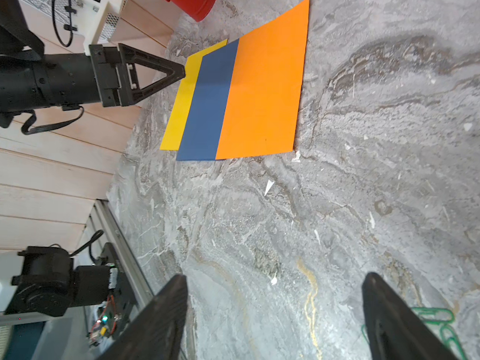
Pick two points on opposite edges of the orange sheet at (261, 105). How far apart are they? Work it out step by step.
Actual size ≈ 21.1 cm
Opposite edges: (254, 156), (274, 20)
Apparent size = √((274 − 254)² + (156 − 20)²) = 137 px
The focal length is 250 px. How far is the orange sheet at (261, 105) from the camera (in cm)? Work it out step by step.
Depth = focal length × actual size ÷ apparent size = 250 × 21.1 ÷ 137 = 38.5 cm
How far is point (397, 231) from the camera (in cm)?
19.8
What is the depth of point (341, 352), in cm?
19.9
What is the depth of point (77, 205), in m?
0.677
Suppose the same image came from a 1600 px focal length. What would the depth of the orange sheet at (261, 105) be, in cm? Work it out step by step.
Depth = focal length × actual size ÷ apparent size = 1600 × 21.1 ÷ 137 = 246.4 cm
